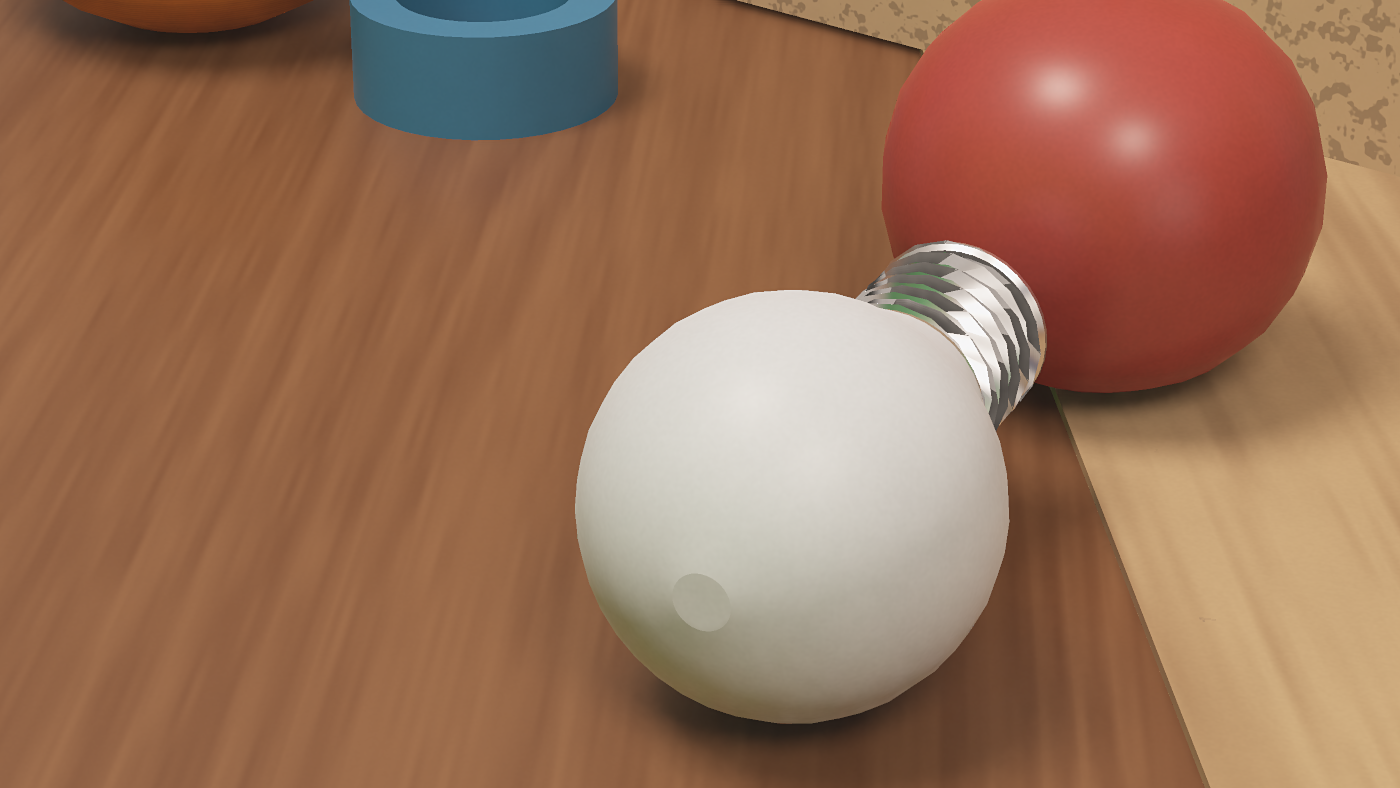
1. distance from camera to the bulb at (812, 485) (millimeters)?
I'd estimate 370 mm.
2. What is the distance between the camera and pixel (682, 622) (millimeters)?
Its depth is about 377 mm.
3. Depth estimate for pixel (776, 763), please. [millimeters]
392 mm from the camera.
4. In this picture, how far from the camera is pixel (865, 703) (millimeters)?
That's 386 mm.
